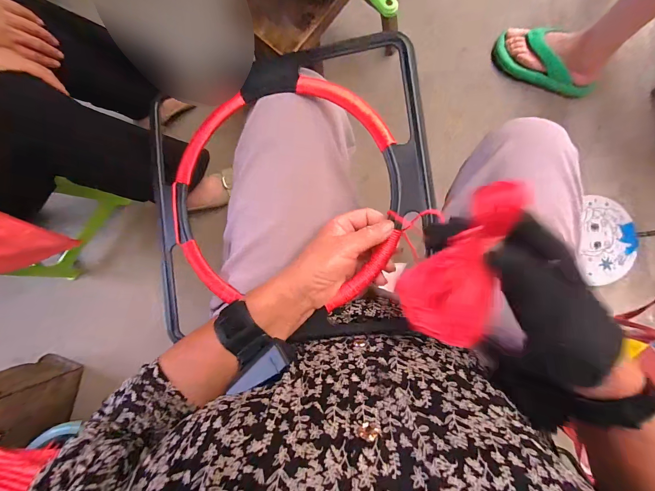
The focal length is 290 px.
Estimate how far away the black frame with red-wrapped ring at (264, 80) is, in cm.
33.4
